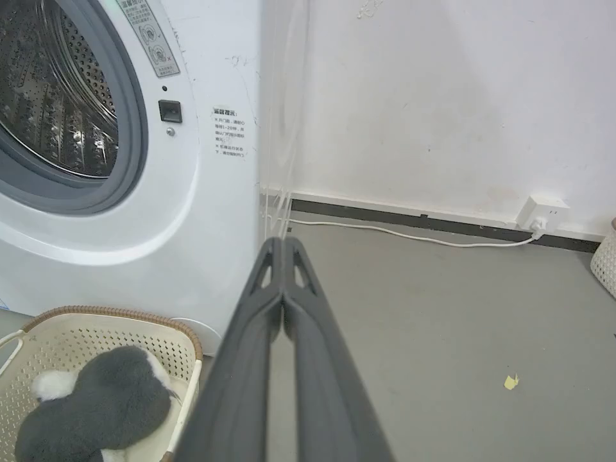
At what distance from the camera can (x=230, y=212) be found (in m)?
0.355

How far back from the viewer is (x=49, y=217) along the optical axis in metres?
0.420

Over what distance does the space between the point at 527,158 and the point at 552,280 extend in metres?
0.333

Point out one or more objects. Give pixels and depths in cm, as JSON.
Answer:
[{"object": "plush laundry", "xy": [97, 410], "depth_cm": 40.1}, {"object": "white socket", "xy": [543, 211], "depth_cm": 89.2}, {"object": "basket", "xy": [110, 313], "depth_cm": 48.2}]

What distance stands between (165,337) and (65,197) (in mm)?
262

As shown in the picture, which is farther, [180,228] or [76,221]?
[76,221]

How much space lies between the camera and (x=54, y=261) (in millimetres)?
448

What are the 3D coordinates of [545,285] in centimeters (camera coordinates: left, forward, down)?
(-61.6, 87.0, 14.3)

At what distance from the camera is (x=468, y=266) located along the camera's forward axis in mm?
892

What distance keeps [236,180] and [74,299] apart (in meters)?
0.422

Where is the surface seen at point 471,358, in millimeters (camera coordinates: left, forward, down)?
(-337, 682, 264)

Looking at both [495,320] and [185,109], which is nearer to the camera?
[185,109]

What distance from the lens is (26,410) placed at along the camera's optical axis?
1.433 ft

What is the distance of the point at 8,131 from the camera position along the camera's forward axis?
43.8 centimetres

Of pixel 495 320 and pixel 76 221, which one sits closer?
pixel 76 221

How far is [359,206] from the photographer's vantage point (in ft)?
3.094

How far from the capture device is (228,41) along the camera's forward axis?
0.248 m

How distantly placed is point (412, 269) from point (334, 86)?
50.7 cm
